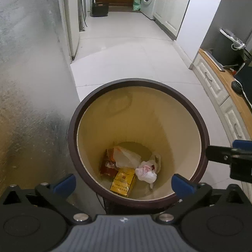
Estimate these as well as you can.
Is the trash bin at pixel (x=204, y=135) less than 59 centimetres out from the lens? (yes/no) Yes.
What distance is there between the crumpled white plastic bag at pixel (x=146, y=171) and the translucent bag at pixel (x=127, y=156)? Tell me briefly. Estimated: 8.2 centimetres.
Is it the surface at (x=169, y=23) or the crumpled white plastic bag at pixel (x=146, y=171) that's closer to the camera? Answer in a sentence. The crumpled white plastic bag at pixel (x=146, y=171) is nearer.
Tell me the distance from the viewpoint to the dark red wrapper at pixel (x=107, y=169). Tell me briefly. Looks like 43.0 centimetres.
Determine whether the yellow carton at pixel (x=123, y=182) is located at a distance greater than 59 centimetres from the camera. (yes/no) No.
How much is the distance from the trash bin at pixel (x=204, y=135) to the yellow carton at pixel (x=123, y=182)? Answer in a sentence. I get 27.1 centimetres.
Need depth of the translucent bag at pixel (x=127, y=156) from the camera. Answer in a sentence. It's about 41.1 centimetres away.
